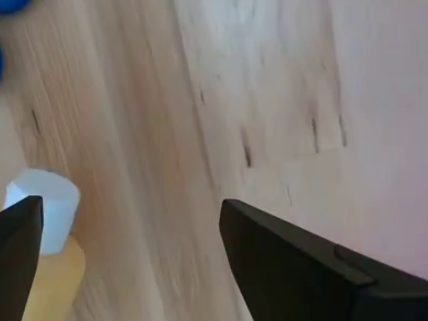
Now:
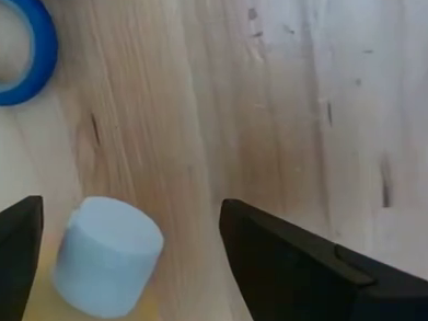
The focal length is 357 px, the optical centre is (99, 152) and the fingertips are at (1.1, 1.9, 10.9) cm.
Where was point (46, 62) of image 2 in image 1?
out of view
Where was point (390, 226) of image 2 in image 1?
[253, 180]
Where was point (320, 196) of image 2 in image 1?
[203, 160]
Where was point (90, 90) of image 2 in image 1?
[29, 92]
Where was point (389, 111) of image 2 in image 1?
[241, 96]
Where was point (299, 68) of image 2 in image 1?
[177, 67]
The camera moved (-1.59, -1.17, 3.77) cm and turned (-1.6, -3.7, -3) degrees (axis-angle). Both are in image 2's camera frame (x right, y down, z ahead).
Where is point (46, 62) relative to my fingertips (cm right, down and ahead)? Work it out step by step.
Same point in image 1: out of view, so can't triangulate
Depth by eye ≈ 11.2 cm
Right of the camera = (x - centre x) * depth / focal length = (46 - 99) * 11.2 / 357 = -1.7 cm
Down from the camera = (y - centre y) * depth / focal length = (62 - 152) * 11.2 / 357 = -2.8 cm
From the fingertips = (right, down, depth) - fingertips = (-1.7, -2.8, 11.2) - (1.1, 1.9, 10.9) = (-2.8, -4.7, 0.3) cm
Would the fingertips close on that exact spot? no
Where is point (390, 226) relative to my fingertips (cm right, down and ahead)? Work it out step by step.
Same point in image 1: (253, 180)
Lens distortion: small
With the camera's turn undone = (253, 180) rotated by (1.6, 3.7, 3) degrees = (279, 180)
Disparity in x = 279 - 390 = -111 px
Pixels from centre = 279 - 99 = 180 px
Depth = (focal length * move right - pixels from centre * move ahead) / disparity = (357 * (-1.59) - 180 * 3.77) / (-111) = (-567.63 - 678.6) / (-111) = -1246.23 / (-111) = 11.2 cm
Right of the camera = (x - centre x) * depth / focal length = (390 - 99) * 11.2 / 357 = 9.1 cm
Down from the camera = (y - centre y) * depth / focal length = (226 - 152) * 11.2 / 357 = 2.3 cm
From the fingertips = (right, down, depth) - fingertips = (9.1, 2.3, 11.2) - (1.1, 1.9, 10.9) = (8.0, 0.4, 0.3) cm
Would the fingertips close on that exact spot? no
